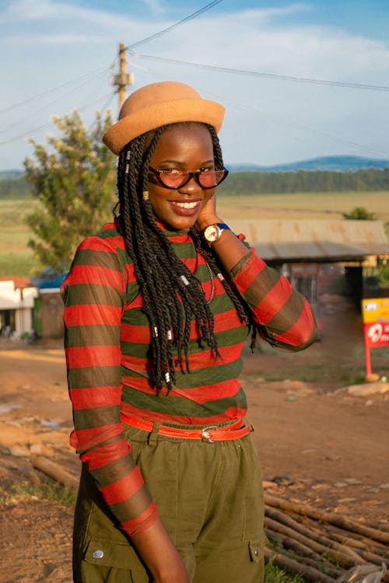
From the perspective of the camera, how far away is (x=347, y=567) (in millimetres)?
4227

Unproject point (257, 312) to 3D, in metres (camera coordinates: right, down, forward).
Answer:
(0.17, 0.06, 1.89)

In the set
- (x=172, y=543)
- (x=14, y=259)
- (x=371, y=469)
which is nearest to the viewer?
(x=172, y=543)

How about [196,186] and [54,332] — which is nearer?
[196,186]

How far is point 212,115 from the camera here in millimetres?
1912

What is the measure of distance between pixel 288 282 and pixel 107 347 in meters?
0.55

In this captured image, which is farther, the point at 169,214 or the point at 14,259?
the point at 14,259

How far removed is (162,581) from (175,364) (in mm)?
516

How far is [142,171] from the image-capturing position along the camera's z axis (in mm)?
1868

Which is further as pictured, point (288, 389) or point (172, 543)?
point (288, 389)

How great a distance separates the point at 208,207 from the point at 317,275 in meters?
20.0

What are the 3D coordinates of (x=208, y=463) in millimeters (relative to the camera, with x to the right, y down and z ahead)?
(37, 443, 1815)

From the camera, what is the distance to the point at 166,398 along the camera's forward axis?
71.2 inches

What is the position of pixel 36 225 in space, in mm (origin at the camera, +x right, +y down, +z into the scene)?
(-5319, -2209, 23750)

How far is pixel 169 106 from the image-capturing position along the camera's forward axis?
182 cm

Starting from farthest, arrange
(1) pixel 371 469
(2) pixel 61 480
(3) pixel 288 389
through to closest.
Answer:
1. (3) pixel 288 389
2. (1) pixel 371 469
3. (2) pixel 61 480

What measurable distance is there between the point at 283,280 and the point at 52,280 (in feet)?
77.4

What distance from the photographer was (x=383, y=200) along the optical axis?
49.5 meters

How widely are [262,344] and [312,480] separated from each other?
12.5 m

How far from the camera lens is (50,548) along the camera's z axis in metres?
3.89

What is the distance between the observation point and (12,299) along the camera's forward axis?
23344 millimetres

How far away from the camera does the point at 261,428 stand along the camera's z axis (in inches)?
352

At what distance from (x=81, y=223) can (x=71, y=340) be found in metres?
22.2
